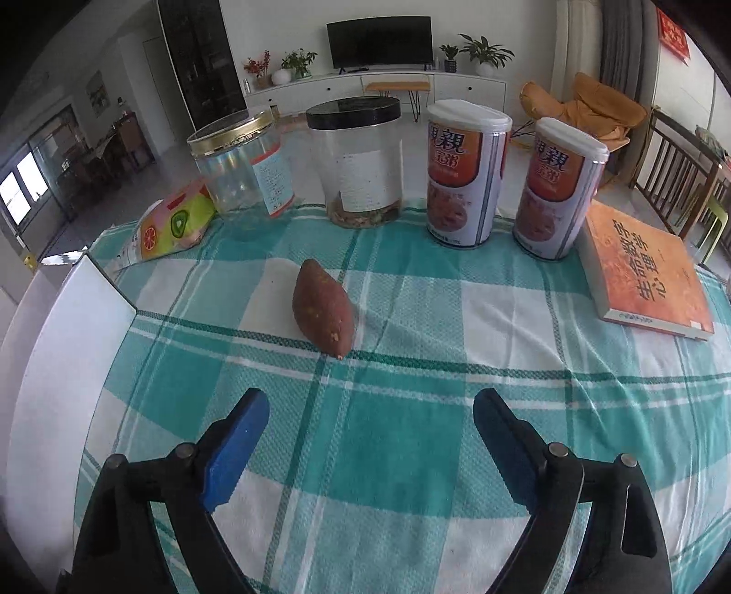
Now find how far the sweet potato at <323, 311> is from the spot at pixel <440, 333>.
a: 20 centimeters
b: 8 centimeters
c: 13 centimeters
b
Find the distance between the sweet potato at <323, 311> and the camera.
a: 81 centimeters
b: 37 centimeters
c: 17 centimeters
c
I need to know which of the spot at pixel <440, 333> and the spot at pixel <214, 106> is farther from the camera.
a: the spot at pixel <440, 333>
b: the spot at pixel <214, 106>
b
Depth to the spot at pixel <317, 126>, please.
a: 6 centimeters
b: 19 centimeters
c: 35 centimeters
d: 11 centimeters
b
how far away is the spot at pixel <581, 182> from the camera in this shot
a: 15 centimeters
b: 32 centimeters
a
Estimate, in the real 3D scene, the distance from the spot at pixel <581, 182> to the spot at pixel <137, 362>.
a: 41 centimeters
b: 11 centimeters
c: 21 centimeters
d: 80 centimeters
a
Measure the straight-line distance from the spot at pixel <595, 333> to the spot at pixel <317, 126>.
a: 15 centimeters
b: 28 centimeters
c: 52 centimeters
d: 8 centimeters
b
